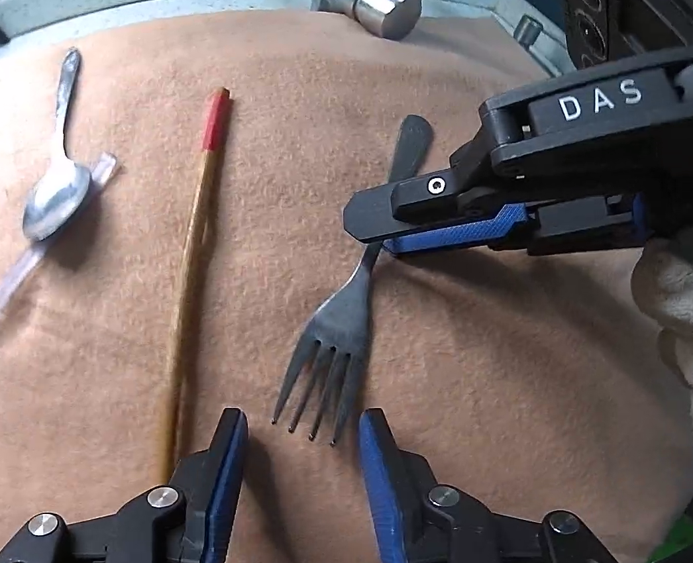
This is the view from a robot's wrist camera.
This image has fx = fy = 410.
Give me the direct distance from the tan cloth near (477, 371) to the faucet near (370, 0). In cm, please. Just the number. 25.9
I'd like the distance from the camera to the tan cloth near (477, 371). In cm, please. Just the number. 14.8
Which one is deeper in the image, the spot at pixel (299, 99) or the metal spoon near (59, 185)? spot at pixel (299, 99)
So is the faucet near (370, 0) further from the camera than 12 centimetres, would you say? yes
